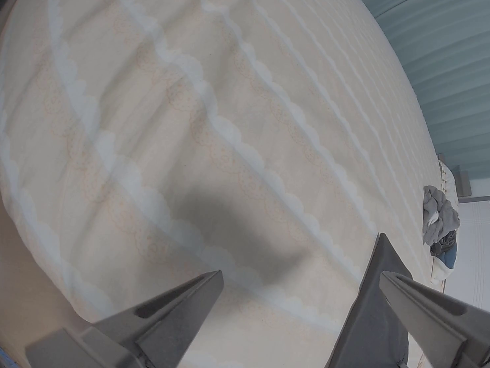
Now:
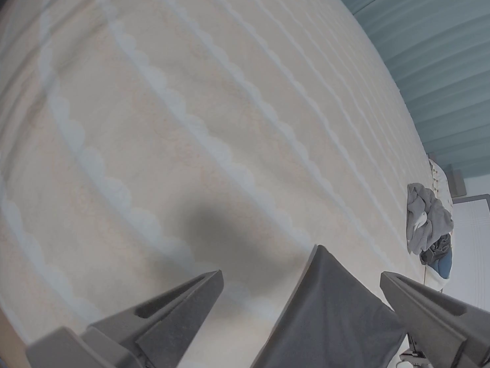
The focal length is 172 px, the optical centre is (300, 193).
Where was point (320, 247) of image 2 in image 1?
[382, 235]
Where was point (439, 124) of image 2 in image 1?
[449, 128]
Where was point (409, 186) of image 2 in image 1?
[425, 188]
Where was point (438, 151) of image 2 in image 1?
[447, 153]
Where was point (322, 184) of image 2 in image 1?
[381, 192]
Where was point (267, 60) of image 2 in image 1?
[348, 96]
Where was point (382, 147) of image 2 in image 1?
[408, 157]
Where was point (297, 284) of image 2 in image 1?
[371, 259]
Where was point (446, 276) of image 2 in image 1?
[451, 267]
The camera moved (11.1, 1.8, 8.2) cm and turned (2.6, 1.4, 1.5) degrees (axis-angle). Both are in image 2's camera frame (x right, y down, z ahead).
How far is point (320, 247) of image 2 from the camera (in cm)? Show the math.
In image 1: (382, 235)
Lens distortion: too large to triangulate
Depth ≈ 18.1 cm
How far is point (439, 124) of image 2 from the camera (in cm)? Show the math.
In image 1: (449, 128)
Lens distortion: too large to triangulate
Depth ≈ 110.5 cm
